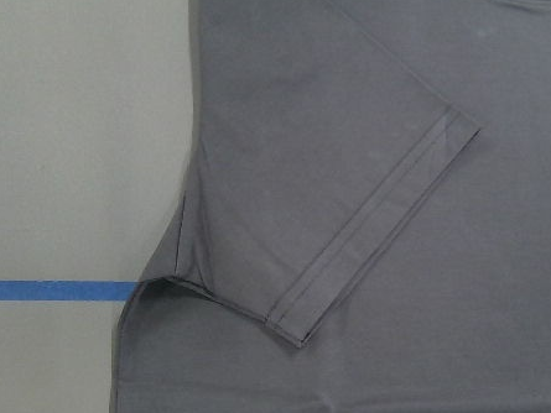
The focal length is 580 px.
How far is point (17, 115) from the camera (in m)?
0.306
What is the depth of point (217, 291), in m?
0.303
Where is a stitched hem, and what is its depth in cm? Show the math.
Location: (365, 235)
Endpoints: (356, 212), (390, 241)
Size in pixels = sqrt((390 - 356)**2 + (241 - 212)**2) = 45 px
True size ~ 2.5 cm
Distance = focal length * true size / size in pixels = 580 * 2.5 / 45 = 32.2 cm
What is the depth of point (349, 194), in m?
0.328
